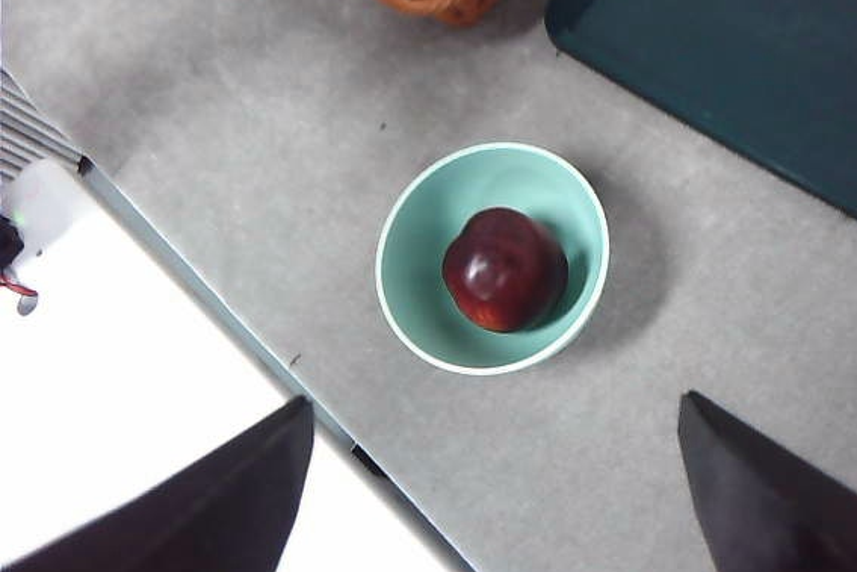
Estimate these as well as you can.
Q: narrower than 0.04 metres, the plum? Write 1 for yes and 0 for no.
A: 0
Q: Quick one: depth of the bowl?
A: 0.351 metres
